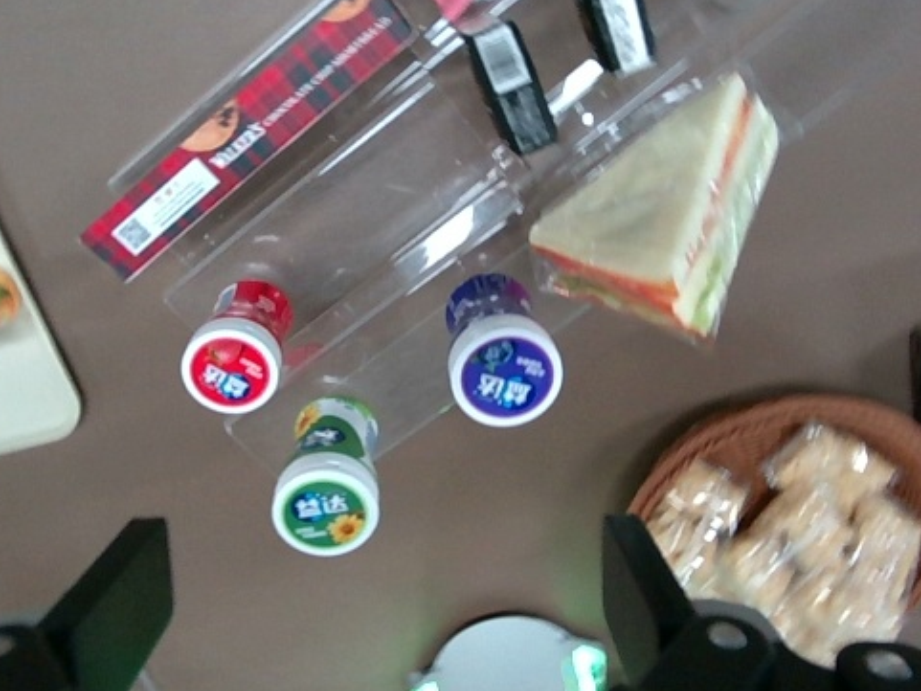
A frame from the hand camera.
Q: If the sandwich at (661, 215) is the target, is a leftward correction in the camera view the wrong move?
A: Yes
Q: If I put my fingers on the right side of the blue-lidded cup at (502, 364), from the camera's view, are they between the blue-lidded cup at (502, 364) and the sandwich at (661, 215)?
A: Yes
